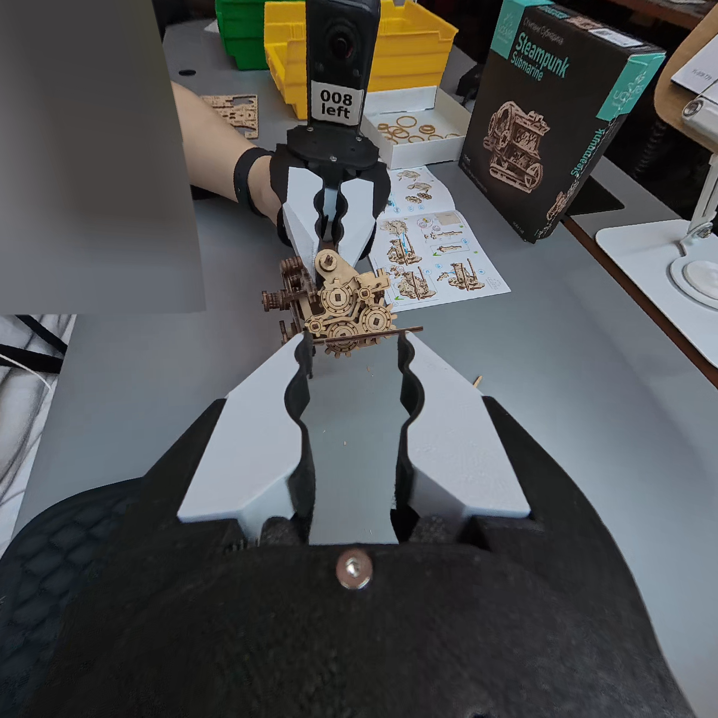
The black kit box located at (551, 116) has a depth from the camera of 12.1 inches.
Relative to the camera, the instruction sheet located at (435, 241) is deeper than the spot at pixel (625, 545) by 6.3 inches.
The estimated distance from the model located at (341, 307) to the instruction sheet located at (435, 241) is 10.0 inches.
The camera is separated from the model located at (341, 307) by 6.7 inches.
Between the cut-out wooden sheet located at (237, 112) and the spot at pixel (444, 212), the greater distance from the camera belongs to the cut-out wooden sheet located at (237, 112).
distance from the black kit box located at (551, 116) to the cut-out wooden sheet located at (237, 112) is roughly 19.6 inches
